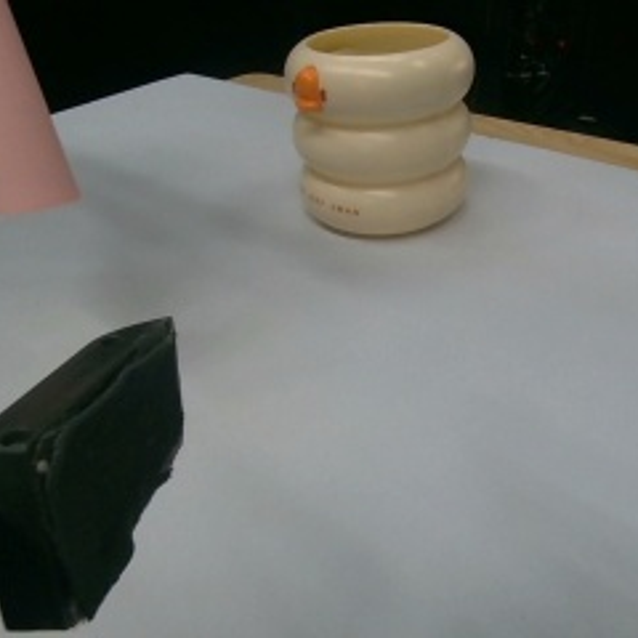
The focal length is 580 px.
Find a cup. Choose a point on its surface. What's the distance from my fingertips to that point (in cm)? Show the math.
Where the fingertips would meet: pixel (414, 352), depth ~ 11.2 cm
Cup: pixel (378, 75), depth ~ 27.6 cm
Forward = object depth - fingertip depth = 27.6 - 11.2 = 16.4 cm
Right of the fingertips ~ -0.4 cm
Down from the fingertips ~ -12.3 cm
Straight-line distance = sqrt(forward**2 + right**2 + down**2) = sqrt(16.4**2 + (-0.4)**2 + (-12.3)**2) = 20.5 cm
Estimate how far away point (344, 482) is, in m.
0.202
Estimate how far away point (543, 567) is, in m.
0.173
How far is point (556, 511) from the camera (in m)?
0.187
